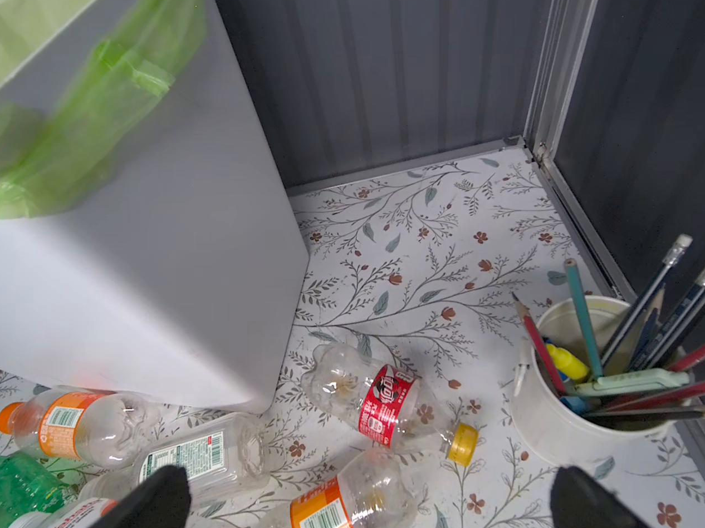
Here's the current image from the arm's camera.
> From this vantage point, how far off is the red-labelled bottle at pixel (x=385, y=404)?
Roughly 31.2 cm
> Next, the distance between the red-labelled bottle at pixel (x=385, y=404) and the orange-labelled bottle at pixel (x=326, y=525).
Roughly 9.2 cm
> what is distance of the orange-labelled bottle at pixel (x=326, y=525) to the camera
Roughly 27.5 cm
